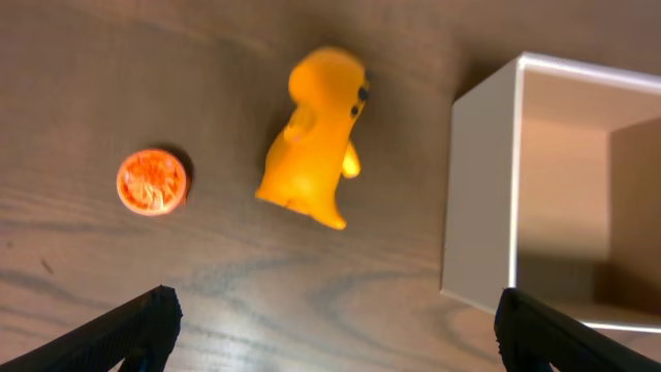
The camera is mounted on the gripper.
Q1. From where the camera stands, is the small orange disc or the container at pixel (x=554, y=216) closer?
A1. The small orange disc.

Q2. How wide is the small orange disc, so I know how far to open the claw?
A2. Approx. 0.053 m.

